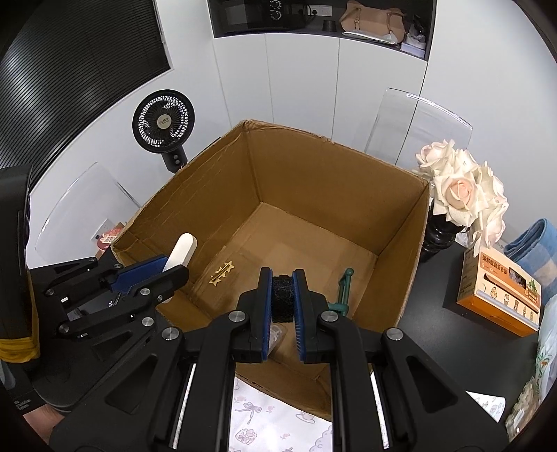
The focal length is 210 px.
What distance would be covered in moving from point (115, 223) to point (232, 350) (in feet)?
4.607

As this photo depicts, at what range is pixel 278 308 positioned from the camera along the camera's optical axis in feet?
0.334

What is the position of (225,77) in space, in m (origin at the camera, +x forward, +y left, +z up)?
(1.229, 0.375, 1.000)

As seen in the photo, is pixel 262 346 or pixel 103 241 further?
pixel 103 241

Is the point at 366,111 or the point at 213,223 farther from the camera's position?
the point at 366,111

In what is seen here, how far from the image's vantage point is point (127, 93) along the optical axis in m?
0.782

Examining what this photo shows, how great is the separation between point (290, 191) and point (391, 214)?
188 millimetres

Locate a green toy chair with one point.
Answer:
(343,288)

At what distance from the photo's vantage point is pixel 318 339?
2.60 inches

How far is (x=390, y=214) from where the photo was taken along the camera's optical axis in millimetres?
291

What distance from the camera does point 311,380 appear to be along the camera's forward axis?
0.816 ft

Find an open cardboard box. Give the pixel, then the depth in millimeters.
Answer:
(400,278), 190 millimeters

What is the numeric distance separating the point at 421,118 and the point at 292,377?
1.140m

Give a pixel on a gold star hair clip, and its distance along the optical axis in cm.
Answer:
(221, 273), 38.8 cm

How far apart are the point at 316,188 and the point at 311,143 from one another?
8.6 cm

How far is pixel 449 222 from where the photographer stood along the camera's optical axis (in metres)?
0.280

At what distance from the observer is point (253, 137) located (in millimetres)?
332

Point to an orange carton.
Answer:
(500, 296)

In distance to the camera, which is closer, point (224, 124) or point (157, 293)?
point (157, 293)

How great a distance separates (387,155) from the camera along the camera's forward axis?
3.602 ft

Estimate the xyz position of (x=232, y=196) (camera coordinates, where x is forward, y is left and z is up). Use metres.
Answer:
(0.389, 0.086, 0.044)
